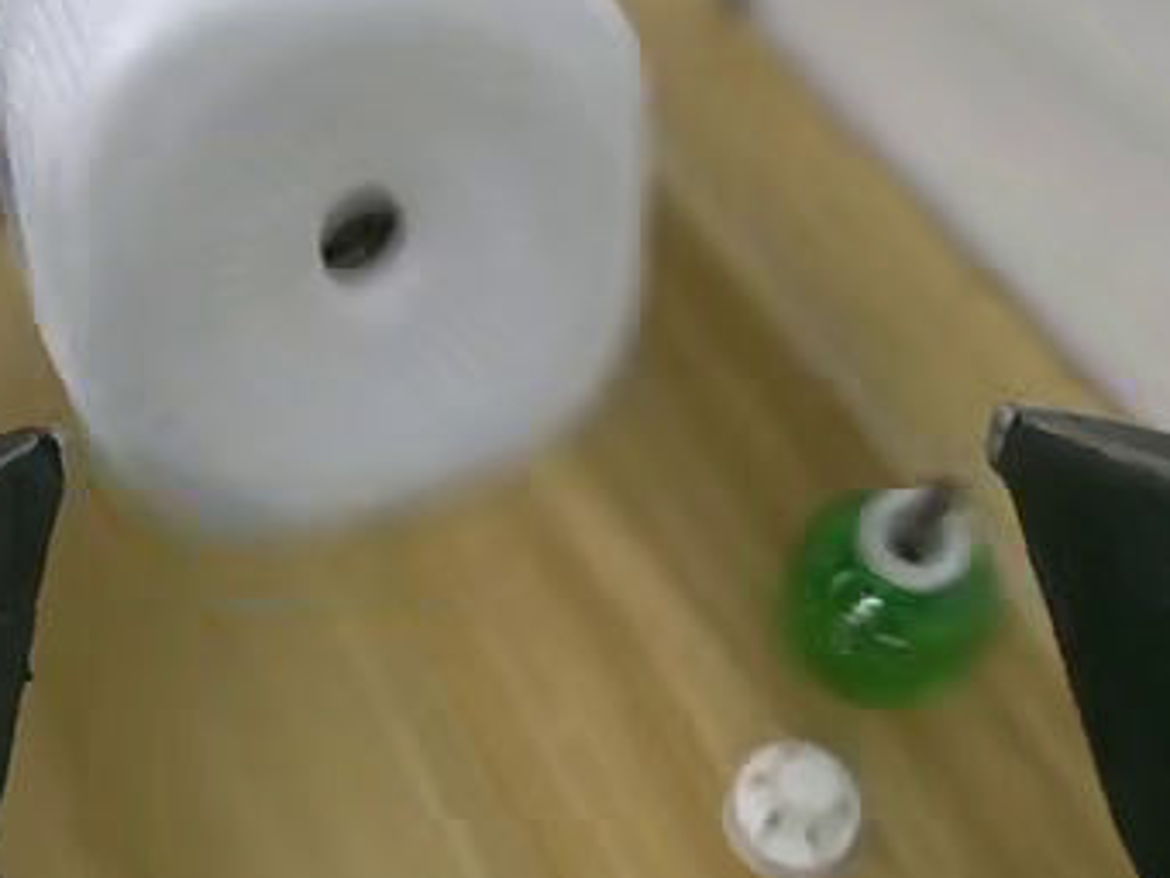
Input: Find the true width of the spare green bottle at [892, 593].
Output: 4.7 cm
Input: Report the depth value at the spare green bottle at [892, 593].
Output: 28.5 cm
